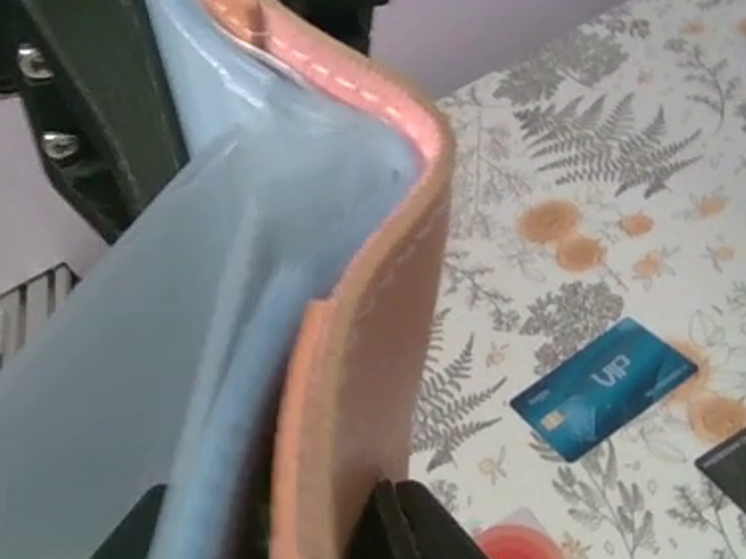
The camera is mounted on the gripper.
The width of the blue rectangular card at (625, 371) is 4.6 centimetres.
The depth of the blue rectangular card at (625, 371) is 45.4 centimetres.
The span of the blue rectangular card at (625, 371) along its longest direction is 8.3 centimetres.
